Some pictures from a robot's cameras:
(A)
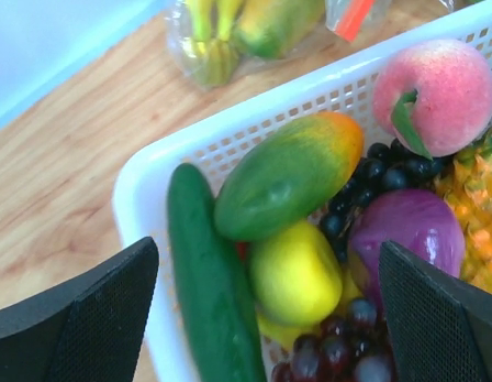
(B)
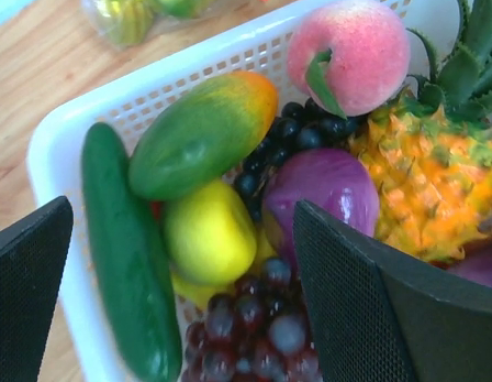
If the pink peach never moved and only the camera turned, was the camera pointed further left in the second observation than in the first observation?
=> no
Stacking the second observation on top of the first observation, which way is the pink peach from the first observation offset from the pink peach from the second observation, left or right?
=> right
